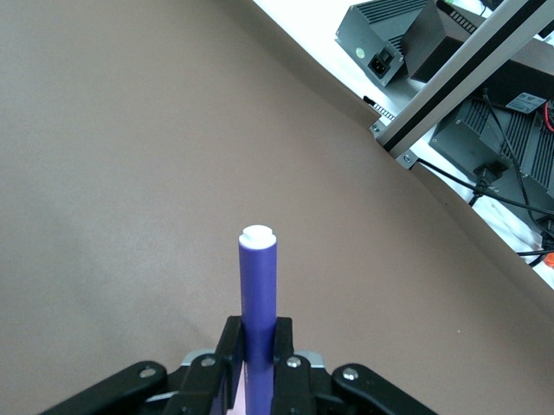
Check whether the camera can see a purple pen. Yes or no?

Yes.

